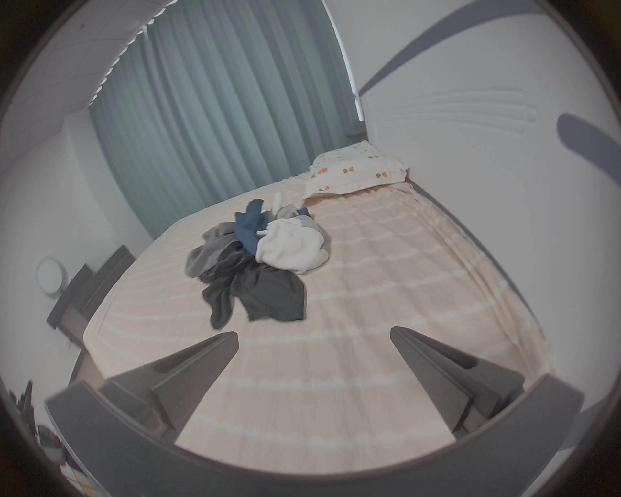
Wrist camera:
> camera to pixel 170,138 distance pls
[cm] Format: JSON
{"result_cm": 123.5}
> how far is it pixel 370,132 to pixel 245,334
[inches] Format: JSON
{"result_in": 44.8}
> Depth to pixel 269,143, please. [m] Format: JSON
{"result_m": 1.323}
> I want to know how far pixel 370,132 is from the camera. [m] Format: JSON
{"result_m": 0.851}
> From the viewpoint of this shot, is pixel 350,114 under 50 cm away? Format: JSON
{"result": false}
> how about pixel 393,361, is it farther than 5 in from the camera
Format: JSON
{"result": true}
